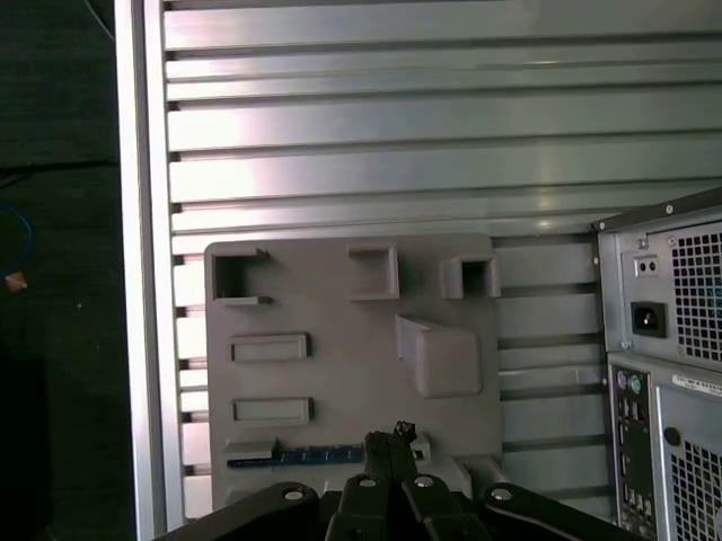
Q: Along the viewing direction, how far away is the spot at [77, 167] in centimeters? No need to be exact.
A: Its depth is about 114 cm.
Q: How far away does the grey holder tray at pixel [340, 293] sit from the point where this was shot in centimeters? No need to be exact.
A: Around 33 cm.
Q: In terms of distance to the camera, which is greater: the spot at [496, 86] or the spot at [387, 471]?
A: It's the spot at [496, 86].
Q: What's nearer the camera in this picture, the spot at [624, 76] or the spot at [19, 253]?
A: That would be the spot at [624, 76].
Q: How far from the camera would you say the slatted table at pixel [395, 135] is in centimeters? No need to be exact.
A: Its depth is about 34 cm.
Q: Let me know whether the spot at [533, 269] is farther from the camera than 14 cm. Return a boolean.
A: true
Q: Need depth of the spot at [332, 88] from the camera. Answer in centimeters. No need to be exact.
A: The spot at [332, 88] sits about 34 cm away.
